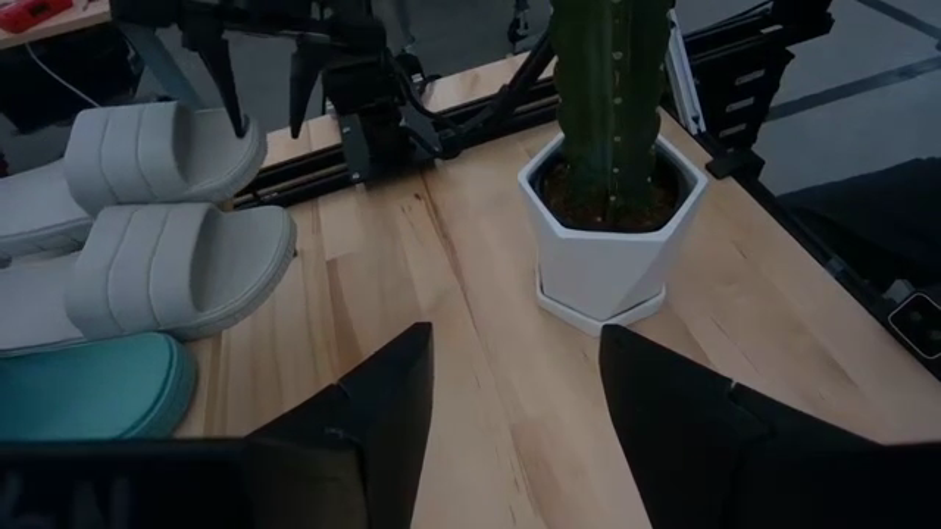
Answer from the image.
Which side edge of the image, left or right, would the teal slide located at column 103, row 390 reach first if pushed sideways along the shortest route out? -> Left
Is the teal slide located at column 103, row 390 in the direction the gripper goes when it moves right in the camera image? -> No
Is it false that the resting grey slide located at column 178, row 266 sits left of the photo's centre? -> No
